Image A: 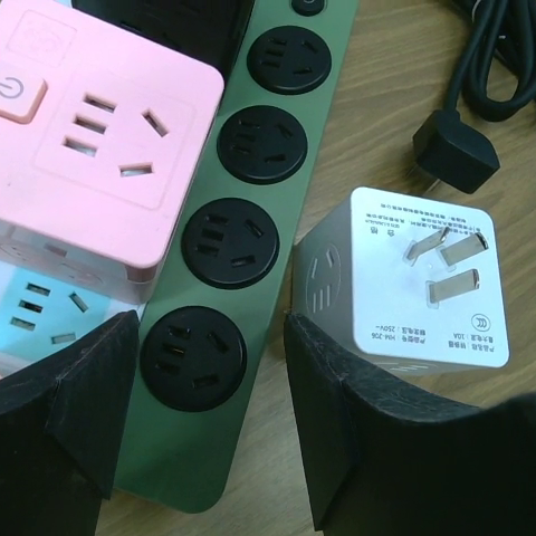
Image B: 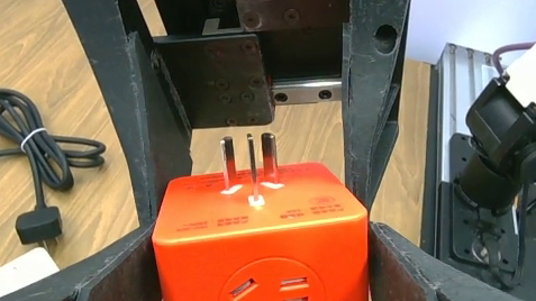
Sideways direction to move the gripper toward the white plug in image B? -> left
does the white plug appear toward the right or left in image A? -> right
